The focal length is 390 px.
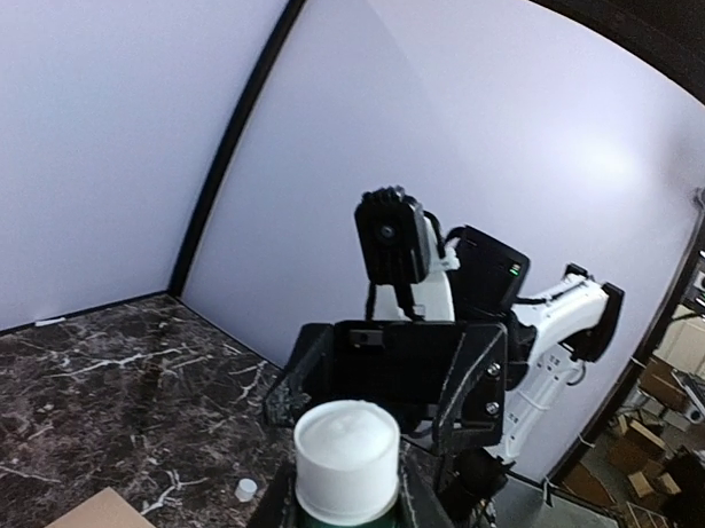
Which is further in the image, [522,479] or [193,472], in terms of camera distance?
[522,479]

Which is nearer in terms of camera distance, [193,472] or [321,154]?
[193,472]

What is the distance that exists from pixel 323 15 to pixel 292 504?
934 mm

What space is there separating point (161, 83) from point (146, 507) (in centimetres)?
66.5

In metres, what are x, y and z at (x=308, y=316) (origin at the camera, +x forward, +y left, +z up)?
(0.855, 0.095, -0.115)

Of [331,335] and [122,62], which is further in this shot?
[122,62]

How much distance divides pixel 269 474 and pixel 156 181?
1.919ft

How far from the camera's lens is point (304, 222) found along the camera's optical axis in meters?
0.834

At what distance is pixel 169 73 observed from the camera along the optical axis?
0.601m

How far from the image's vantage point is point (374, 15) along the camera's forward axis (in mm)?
741

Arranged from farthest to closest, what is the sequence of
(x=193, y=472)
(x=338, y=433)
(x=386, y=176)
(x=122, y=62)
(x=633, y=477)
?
1. (x=633, y=477)
2. (x=386, y=176)
3. (x=122, y=62)
4. (x=193, y=472)
5. (x=338, y=433)

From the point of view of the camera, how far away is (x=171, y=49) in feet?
1.881

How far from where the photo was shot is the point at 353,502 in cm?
6.6

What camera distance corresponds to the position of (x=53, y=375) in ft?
1.468

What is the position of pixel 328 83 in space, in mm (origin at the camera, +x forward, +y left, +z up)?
(787, 50, 390)

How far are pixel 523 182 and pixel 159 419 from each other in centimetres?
74.9

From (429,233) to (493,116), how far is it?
0.600 meters

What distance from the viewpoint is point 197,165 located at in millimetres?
812

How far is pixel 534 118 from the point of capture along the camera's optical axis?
2.227 ft

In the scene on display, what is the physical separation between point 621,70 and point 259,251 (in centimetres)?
88.6

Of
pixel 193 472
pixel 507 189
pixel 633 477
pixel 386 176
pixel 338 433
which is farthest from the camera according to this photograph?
pixel 633 477

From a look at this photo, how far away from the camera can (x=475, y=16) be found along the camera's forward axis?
2.237 feet

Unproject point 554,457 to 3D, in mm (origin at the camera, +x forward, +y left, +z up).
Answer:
(731, -456, -431)
